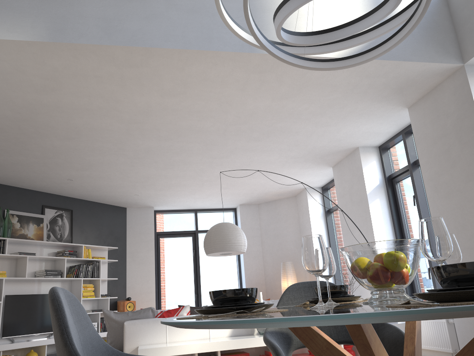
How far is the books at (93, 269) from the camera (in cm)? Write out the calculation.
Edge pixels: (93, 261), (93, 277)
Real span ~ 31.0 cm
Span in pixels = 277 - 261 = 16 px
Focal length ~ 410 px
Distance = focal length * real span / span in pixels = 410 * 31.0 / 16 = 794.4 cm
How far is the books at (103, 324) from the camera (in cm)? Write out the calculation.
Edge pixels: (103, 317), (103, 332)
Real span ~ 27.3 cm
Span in pixels = 332 - 317 = 15 px
Distance = focal length * real span / span in pixels = 410 * 27.3 / 15 = 746.2 cm
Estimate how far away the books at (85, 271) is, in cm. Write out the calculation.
Edge pixels: (86, 263), (84, 277)
Real span ~ 25.5 cm
Span in pixels = sqrt((86 - 84)**2 + (277 - 263)**2) = 14 px
Distance = focal length * real span / span in pixels = 410 * 25.5 / 14 = 746.8 cm
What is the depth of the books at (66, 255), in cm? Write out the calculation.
Edge pixels: (56, 254), (76, 256)
Real span ~ 37.3 cm
Span in pixels = sqrt((76 - 56)**2 + (256 - 254)**2) = 20 px
Distance = focal length * real span / span in pixels = 410 * 37.3 / 20 = 764.6 cm
